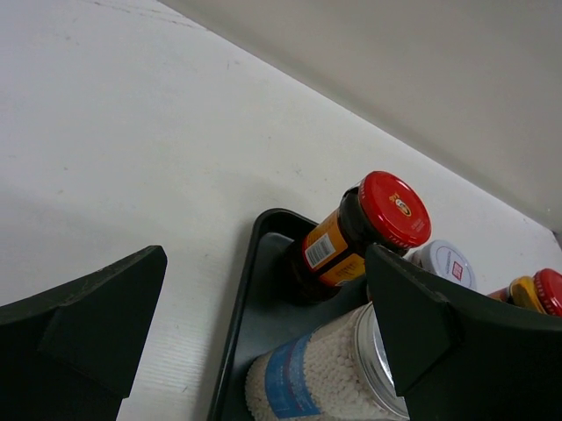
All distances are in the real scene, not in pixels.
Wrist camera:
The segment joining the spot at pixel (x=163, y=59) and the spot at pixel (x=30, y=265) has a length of 301 millimetres.
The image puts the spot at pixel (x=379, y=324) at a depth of 131 millimetres.
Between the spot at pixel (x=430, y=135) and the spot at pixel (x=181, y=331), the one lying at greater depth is the spot at pixel (x=430, y=135).
